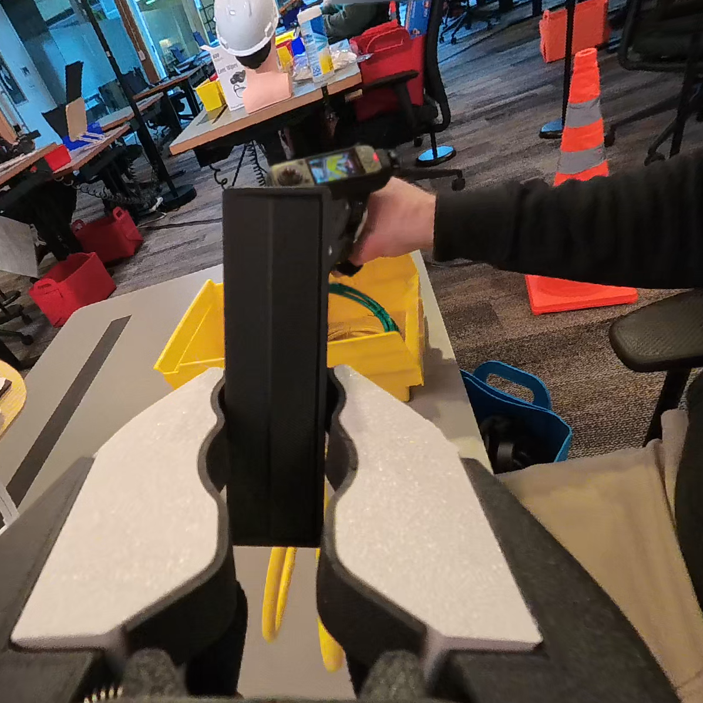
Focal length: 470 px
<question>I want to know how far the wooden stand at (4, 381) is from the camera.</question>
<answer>43.3 cm from the camera.</answer>
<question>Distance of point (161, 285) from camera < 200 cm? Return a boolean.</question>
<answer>True</answer>
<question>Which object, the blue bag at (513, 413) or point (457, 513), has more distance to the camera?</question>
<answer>It's the blue bag at (513, 413).</answer>
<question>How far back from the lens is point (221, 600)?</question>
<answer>Estimated at 6.8 cm.</answer>
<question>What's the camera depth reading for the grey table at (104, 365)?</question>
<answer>That's 78.1 cm.</answer>
